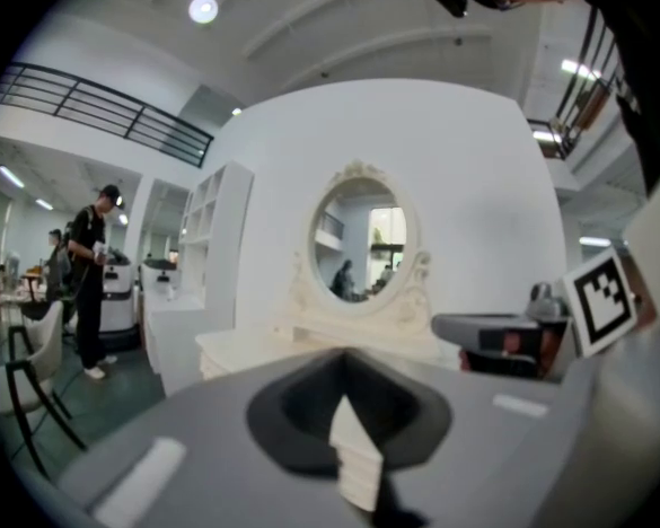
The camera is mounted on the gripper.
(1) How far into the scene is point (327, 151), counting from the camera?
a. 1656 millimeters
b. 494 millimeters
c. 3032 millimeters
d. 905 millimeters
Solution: d
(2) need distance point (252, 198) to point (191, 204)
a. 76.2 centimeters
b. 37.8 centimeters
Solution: a
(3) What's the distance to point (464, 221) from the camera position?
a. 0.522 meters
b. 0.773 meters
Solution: a
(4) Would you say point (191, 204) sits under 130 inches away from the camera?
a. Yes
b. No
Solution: a
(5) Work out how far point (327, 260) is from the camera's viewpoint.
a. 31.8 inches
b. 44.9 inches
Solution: a
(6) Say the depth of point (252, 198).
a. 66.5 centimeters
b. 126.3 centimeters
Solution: b
